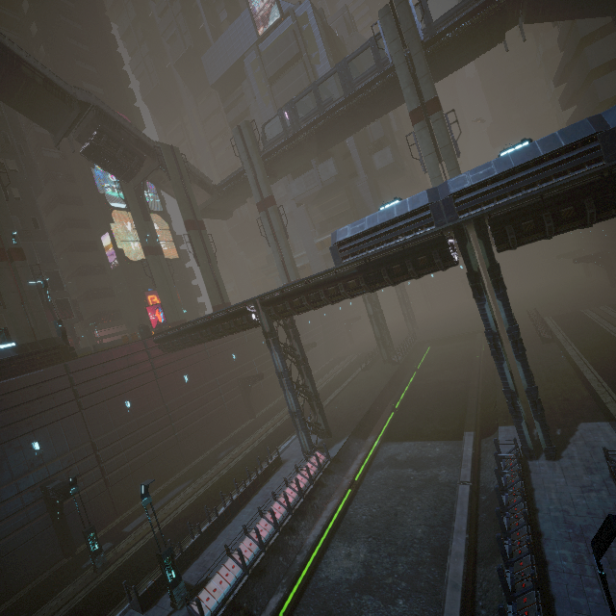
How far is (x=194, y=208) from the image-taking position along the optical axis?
31984 mm

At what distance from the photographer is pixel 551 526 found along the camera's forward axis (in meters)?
11.4

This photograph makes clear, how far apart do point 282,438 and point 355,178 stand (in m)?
33.3

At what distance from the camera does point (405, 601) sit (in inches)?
457

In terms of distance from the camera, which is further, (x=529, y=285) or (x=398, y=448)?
(x=529, y=285)

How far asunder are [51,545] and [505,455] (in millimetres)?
27413

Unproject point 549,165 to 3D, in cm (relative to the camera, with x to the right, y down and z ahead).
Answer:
(940, -557, 1201)

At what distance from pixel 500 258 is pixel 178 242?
61978 millimetres

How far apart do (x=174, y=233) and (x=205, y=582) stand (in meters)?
41.9

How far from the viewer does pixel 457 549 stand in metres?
12.2

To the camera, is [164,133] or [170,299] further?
[164,133]

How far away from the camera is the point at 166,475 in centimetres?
2609

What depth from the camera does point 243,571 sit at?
13.8m

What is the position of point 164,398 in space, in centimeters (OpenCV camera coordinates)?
(-1291, 816, 2764)

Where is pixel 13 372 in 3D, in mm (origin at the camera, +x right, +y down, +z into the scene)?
(-19482, 4241, 20406)

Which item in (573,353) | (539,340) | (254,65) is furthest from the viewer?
(254,65)

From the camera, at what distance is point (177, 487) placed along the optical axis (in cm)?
2423

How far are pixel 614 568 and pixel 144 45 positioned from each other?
97.8 meters

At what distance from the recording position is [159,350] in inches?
1110

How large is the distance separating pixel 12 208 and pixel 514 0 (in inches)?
1828

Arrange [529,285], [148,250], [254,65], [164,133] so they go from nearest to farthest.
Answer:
[148,250] → [254,65] → [529,285] → [164,133]

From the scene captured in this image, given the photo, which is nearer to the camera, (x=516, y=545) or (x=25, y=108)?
(x=516, y=545)

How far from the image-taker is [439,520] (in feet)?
48.2
